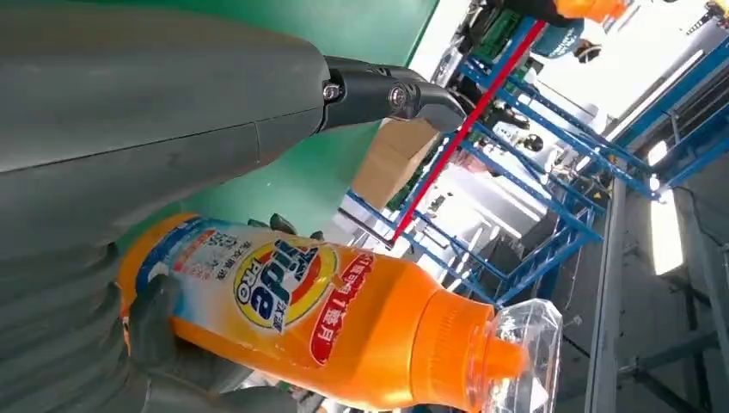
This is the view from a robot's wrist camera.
[INFO] camera proximity pixel [311, 32] vs pixel [513, 40]: Pixel [311, 32].
[INFO] distance from camera to pixel [289, 25]: 389 mm.
[INFO] Euclidean pixel [311, 32]–pixel [289, 25]: 47 mm.
